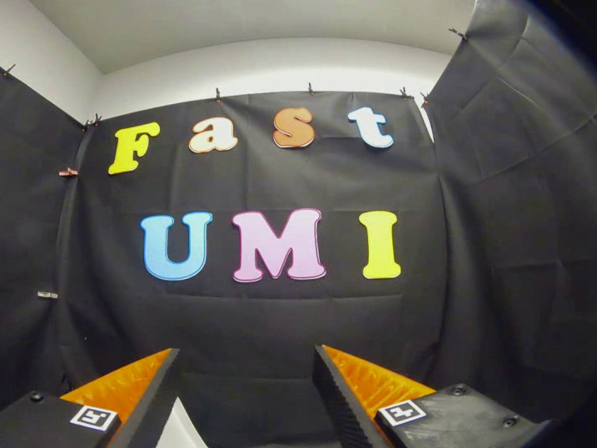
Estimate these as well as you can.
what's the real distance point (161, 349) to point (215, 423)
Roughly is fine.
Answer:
45 centimeters
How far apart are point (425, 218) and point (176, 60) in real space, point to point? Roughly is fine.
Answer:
205 centimeters
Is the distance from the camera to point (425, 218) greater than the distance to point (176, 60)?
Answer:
No
